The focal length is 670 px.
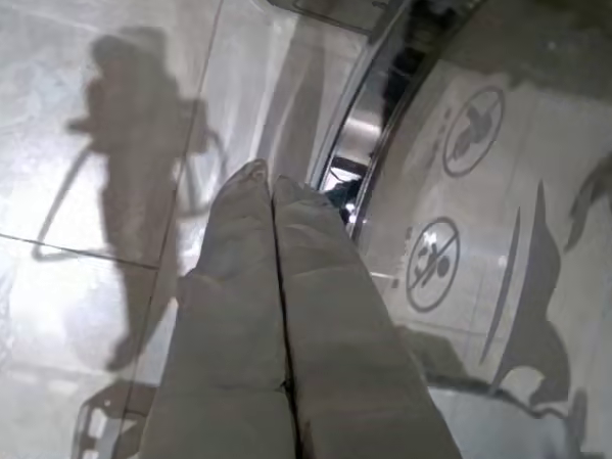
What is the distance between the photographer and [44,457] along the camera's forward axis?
0.888 meters

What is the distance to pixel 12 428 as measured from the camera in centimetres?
87.0

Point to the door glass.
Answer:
(576, 171)

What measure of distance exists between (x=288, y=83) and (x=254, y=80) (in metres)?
0.047

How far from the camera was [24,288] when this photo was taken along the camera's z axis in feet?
2.783

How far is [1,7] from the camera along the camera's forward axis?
0.809 metres

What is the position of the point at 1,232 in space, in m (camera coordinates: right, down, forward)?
(-0.401, 0.003, 0.832)

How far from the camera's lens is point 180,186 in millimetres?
885

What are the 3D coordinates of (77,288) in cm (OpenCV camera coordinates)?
(-30.9, 7.9, 86.8)

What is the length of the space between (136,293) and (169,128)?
0.749 ft

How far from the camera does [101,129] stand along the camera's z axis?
0.849 metres

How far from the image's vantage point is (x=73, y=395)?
0.887 m

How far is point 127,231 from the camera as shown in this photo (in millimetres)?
875

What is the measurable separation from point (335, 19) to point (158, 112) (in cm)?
25.3
